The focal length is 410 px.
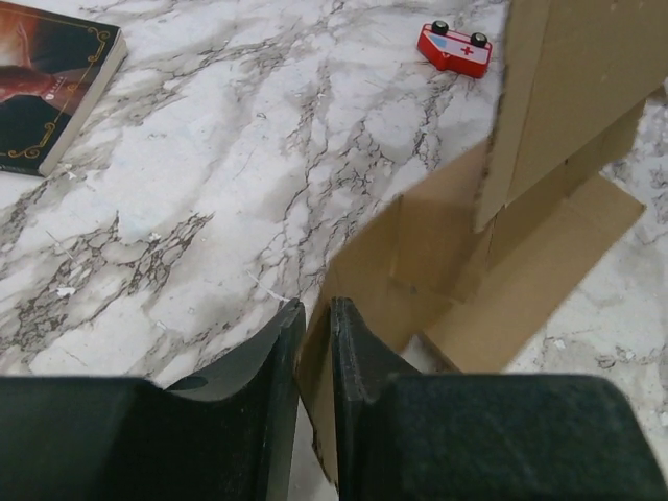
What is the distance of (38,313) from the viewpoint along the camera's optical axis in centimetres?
21.5

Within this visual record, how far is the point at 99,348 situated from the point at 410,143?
10.12 inches

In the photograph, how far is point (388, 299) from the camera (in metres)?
0.195

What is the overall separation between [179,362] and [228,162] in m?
0.145

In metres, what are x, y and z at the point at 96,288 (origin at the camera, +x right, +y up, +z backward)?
(-0.135, -0.018, -0.227)

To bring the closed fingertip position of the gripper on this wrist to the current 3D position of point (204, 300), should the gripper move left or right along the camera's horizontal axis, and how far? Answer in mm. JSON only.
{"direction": "left", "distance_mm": 69}

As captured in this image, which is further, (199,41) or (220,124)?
(199,41)

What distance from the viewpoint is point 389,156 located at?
316 mm

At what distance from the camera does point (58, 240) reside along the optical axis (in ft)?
0.784

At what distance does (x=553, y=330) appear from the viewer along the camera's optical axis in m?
0.255

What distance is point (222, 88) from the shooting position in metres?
0.332

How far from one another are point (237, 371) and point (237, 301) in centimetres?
15.8

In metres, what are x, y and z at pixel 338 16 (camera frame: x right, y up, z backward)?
(0.001, 0.246, -0.417)

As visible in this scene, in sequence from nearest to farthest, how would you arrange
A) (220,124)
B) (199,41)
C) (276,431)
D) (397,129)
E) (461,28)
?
(276,431)
(220,124)
(397,129)
(199,41)
(461,28)

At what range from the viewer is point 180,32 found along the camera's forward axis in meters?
0.364

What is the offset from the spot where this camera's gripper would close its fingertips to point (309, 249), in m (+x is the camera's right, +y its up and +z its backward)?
(-0.011, 0.022, -0.111)

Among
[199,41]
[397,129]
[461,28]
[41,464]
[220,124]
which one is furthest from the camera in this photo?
[461,28]

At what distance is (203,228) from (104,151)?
9.5 cm

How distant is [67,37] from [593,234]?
1.376ft

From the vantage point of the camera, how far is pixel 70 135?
0.278m

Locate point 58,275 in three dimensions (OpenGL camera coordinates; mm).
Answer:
(-157, -11, -228)

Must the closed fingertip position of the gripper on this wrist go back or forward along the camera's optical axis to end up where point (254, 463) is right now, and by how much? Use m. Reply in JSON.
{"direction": "back", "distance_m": 0.088}

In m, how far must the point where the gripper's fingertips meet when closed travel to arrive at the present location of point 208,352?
0.097

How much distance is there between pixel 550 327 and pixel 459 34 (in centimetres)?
29.1

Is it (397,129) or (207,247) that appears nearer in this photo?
(207,247)

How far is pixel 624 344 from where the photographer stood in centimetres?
25.7

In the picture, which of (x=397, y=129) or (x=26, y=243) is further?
(x=397, y=129)
